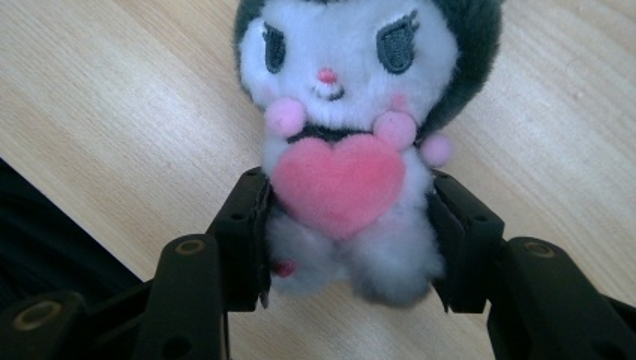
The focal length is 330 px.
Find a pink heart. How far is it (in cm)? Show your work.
Location: (336, 182)
Edge pixels: (284, 153), (390, 206)
Apparent span = sqrt((390 - 284)**2 + (206 - 153)**2) = 119 px
True span ~ 2.4 cm
Depth = focal length * true span / apparent span = 330 * 2.4 / 119 = 6.7 cm
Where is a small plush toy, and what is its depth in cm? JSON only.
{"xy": [363, 69], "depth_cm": 6.4}
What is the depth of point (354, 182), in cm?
6.4
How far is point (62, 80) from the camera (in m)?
0.147
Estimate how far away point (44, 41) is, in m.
0.146
